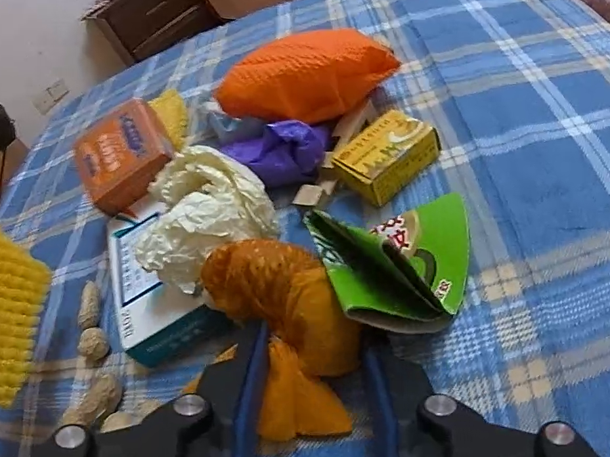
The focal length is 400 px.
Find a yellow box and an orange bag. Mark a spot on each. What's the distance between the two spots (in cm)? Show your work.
Yellow box: at (395, 147), depth ≈ 16.5 cm
Orange bag: at (315, 75), depth ≈ 17.7 cm
Gap in the image plane ≈ 4.9 cm
Depth gap = 17.7 − 16.5 = 1.2 cm
Total distance = √(gap in the image plane² + depth gap²) = √(4.9² + 1.2²) = 5.0 cm
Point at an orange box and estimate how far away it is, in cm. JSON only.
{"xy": [125, 150], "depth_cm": 19.0}
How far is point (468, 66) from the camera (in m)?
0.21
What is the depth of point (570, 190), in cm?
14.2
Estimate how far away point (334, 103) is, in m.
0.19
